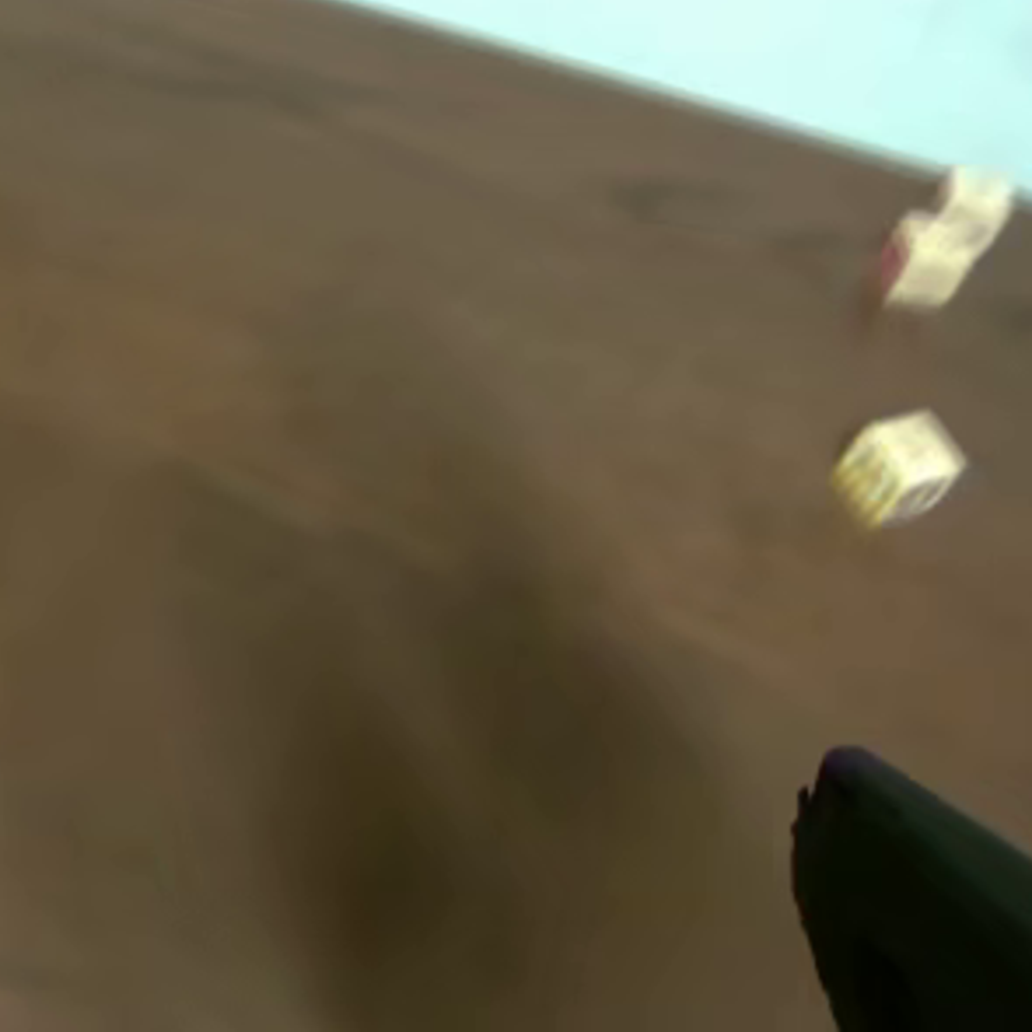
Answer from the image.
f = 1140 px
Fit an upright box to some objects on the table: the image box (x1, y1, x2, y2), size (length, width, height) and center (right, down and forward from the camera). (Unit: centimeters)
small white cube: [833, 409, 966, 528]; [3.4, 3.3, 3.2]; [15.9, -1.8, 49.5] cm

